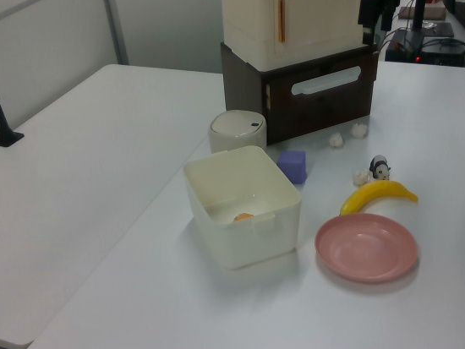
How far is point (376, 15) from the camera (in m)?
1.008
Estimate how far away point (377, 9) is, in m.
1.021
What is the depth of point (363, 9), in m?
0.989
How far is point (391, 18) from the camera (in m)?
1.083
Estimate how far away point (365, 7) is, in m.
0.987
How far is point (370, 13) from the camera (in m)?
0.984
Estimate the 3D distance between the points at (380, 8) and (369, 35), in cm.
5.5
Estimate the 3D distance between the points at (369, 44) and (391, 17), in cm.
9.7
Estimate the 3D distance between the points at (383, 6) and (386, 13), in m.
0.081
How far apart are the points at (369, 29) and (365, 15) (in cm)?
2.9
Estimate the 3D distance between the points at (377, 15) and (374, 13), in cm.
0.7
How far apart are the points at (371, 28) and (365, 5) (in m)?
0.052
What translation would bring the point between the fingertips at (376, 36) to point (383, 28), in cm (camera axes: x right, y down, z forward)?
2.2, -2.7, 2.7
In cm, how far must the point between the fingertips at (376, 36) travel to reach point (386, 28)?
4.4
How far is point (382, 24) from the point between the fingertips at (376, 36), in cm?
4.5
